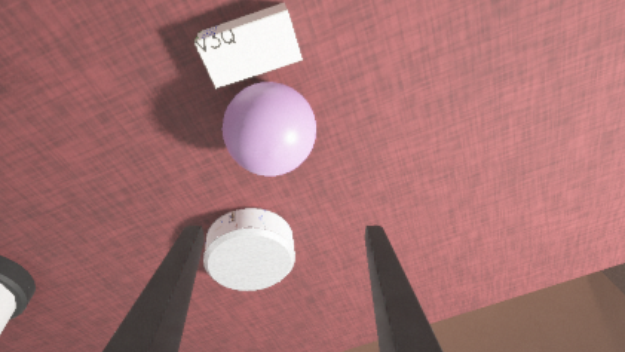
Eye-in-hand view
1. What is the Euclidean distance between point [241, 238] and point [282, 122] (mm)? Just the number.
132
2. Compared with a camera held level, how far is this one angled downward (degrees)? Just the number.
53
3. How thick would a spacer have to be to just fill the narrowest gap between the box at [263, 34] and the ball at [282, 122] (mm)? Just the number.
6
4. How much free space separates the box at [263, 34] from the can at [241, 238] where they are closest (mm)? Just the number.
128
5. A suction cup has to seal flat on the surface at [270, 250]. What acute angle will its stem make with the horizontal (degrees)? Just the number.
90
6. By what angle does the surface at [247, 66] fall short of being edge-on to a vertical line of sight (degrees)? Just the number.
90
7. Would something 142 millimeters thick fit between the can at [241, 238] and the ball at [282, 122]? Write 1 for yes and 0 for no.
0
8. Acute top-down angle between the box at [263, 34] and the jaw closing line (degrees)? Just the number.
15
